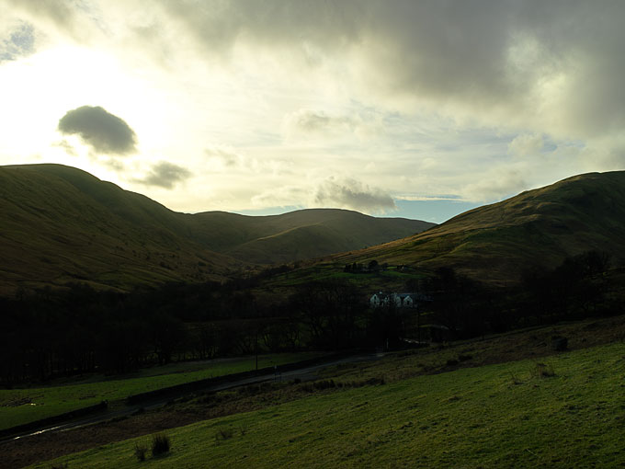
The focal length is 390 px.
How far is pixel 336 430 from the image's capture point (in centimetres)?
2169

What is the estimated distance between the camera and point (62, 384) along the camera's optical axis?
77.2 metres

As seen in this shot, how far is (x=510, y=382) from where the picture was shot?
23.6 meters

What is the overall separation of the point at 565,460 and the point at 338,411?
16476mm

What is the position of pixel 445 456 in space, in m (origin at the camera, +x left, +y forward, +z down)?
(-4.88, 14.32, 8.16)

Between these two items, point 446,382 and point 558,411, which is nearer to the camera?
point 558,411

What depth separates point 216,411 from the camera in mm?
39562

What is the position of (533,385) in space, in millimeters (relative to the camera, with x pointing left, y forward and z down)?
(-12046, 21234, 8240)

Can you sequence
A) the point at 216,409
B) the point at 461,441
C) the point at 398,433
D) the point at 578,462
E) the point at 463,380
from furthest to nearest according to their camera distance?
the point at 216,409 → the point at 463,380 → the point at 398,433 → the point at 461,441 → the point at 578,462

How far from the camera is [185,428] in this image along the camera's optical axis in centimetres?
3198

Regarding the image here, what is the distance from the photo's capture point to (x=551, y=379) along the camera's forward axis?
71.4ft

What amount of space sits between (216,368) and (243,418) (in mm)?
44081

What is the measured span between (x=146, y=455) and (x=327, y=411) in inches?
475

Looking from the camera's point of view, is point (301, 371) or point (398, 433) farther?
point (301, 371)

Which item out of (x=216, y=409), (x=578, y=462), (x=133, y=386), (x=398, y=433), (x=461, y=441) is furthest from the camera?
(x=133, y=386)

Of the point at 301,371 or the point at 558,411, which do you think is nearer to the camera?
the point at 558,411

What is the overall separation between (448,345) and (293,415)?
4387 centimetres

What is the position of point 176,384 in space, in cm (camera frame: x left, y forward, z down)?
(2002, 5753, 2219)

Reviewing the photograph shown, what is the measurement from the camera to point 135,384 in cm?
6178

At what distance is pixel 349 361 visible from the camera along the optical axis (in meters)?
70.4

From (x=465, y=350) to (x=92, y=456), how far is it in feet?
130

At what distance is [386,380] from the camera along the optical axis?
121 ft

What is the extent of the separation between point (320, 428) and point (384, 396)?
299 inches
